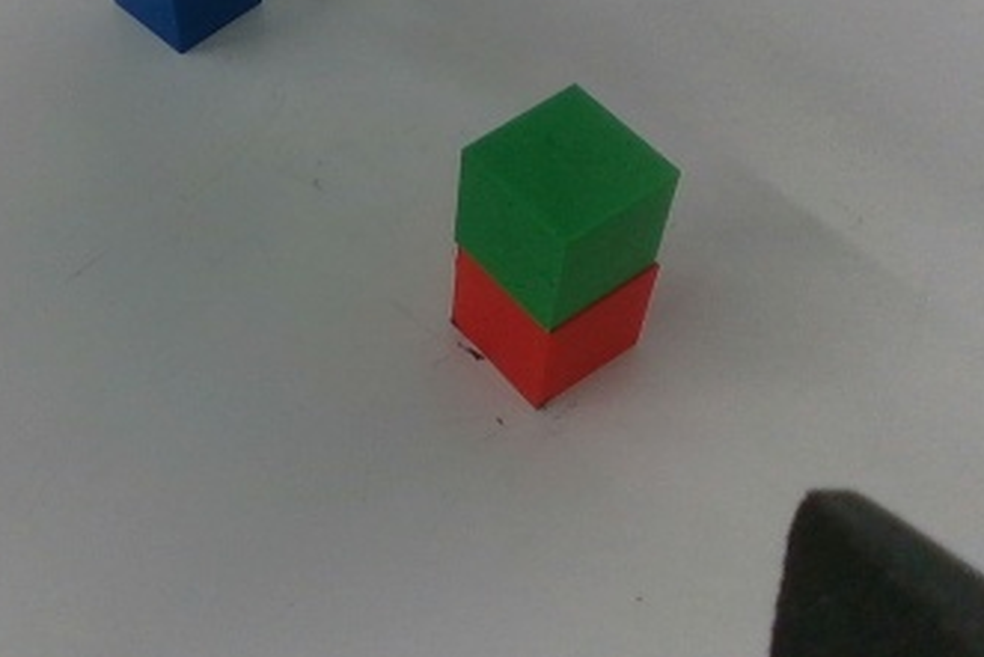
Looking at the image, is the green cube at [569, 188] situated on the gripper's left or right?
right

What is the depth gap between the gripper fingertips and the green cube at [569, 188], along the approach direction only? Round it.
30 cm

